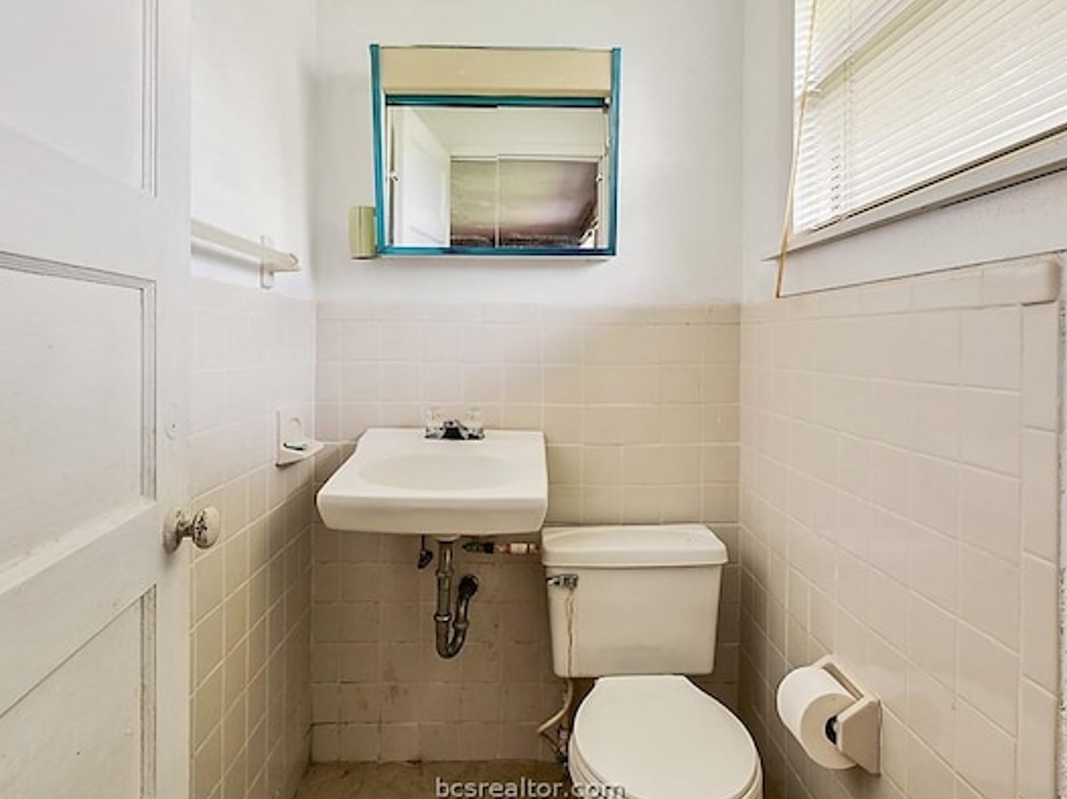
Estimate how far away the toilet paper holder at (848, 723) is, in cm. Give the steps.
Endpoints: (826, 656), (877, 774)
Physical span ≈ 22.6 cm
Apparent span = √((877 - 826)² + (774 - 656)²) = 129 px
Focal length ≈ 590 px
Distance = focal length × physical span / apparent span = 590 × 22.6 / 129 = 103.4 cm
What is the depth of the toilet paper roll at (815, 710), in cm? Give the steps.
Endpoints: (785, 676), (854, 765)
Physical span ≈ 20.2 cm
Apparent span = √((854 - 785)² + (765 - 676)²) = 113 px
Distance = focal length × physical span / apparent span = 590 × 20.2 / 113 = 105.5 cm
